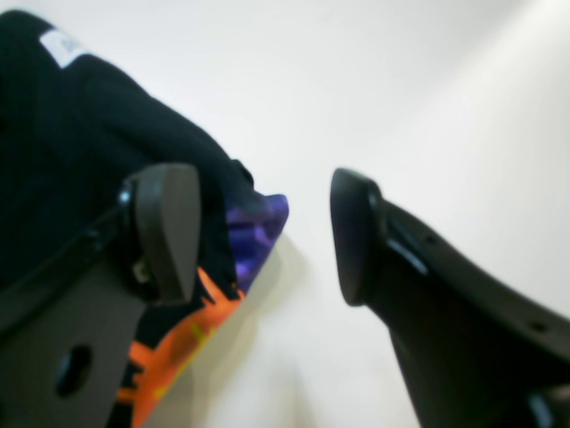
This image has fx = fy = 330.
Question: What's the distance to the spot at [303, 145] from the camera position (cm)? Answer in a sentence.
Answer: The range from the camera to the spot at [303, 145] is 24.1cm.

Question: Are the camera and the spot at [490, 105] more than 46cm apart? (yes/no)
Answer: No

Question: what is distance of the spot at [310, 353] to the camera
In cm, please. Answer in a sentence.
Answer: In this image, the depth of the spot at [310, 353] is roughly 19.5cm.

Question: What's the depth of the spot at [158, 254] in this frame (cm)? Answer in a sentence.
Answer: In camera coordinates, the spot at [158, 254] has a depth of 8.3cm.

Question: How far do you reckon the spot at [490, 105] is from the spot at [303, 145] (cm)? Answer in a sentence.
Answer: The spot at [303, 145] lies at a distance from the spot at [490, 105] of about 16.7cm.

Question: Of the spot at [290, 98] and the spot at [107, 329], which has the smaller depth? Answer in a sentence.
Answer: For the spot at [290, 98] versus the spot at [107, 329], closer to the camera is the spot at [107, 329].

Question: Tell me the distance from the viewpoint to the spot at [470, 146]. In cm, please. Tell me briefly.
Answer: The depth of the spot at [470, 146] is 26.4cm.

